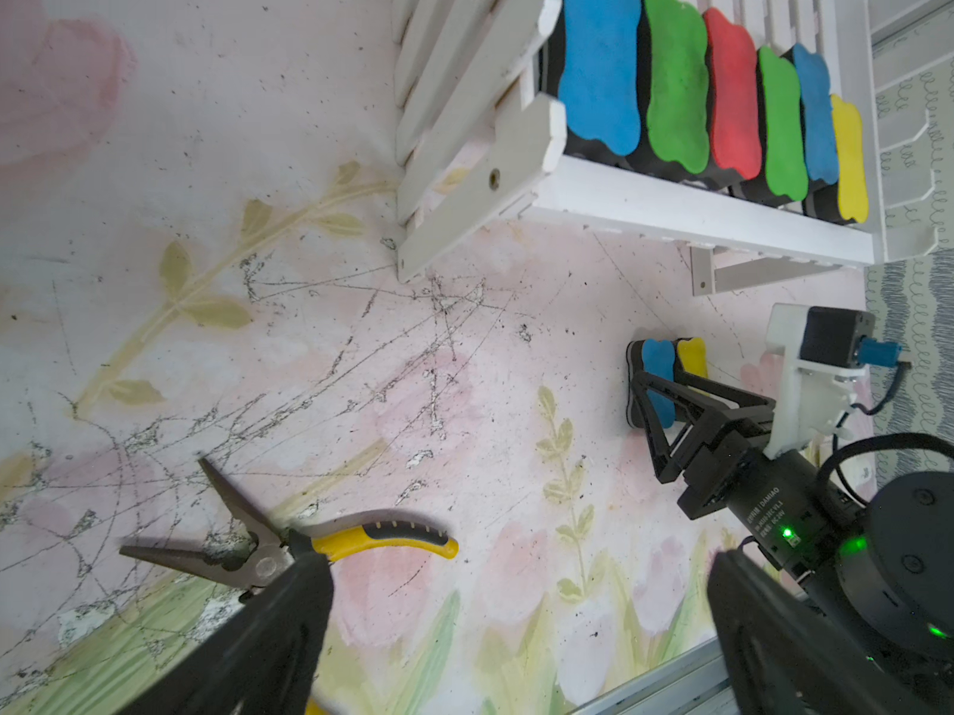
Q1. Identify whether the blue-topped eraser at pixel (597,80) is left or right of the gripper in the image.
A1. right

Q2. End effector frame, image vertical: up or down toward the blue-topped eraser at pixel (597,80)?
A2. up

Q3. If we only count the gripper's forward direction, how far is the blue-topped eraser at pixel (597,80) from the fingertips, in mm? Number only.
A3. 109

